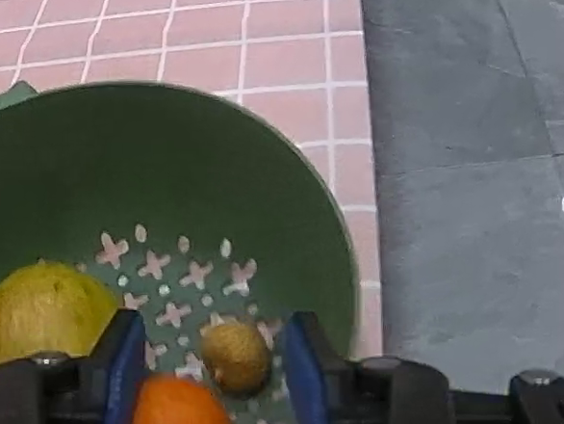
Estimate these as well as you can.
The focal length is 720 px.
**Is the small brownish round fruit @ (234,350) narrow enough to fit in the gripper, which opens to 1 cm?**
no

**With the gripper camera fixed, should the green colander bowl @ (159,189) be shifted right or left to centre it horizontally?**
right

**Starting at the small brownish round fruit @ (234,350) in the picture, would you move down or up to reach the green colander bowl @ (159,189)?**
up

